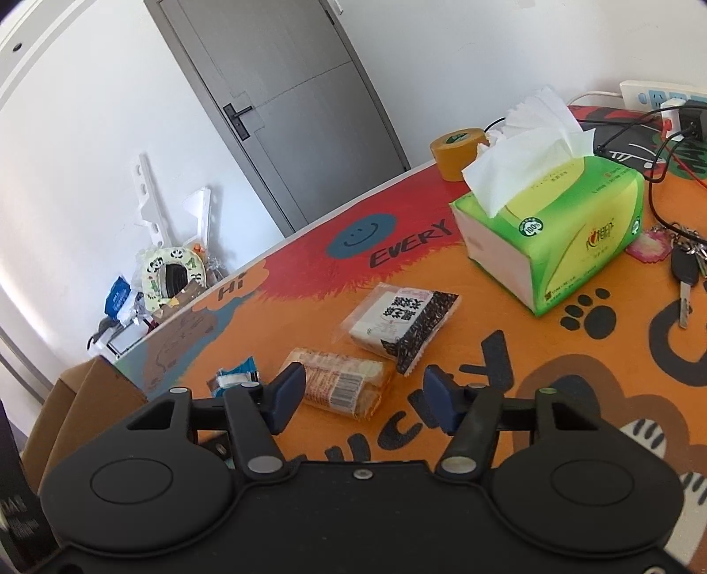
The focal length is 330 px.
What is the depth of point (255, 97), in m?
1.493
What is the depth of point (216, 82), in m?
1.383
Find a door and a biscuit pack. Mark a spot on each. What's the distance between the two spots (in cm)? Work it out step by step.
Door: at (292, 102), depth ≈ 156.4 cm
Biscuit pack: at (343, 384), depth ≈ 20.6 cm
Gap across the image ≈ 115.8 cm
Depth gap = 156.4 - 20.6 = 135.8 cm
Straight-line distance = sqrt(gap across the image^2 + depth gap^2) = sqrt(115.8^2 + 135.8^2) = 178.5 cm
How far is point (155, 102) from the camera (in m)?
1.322
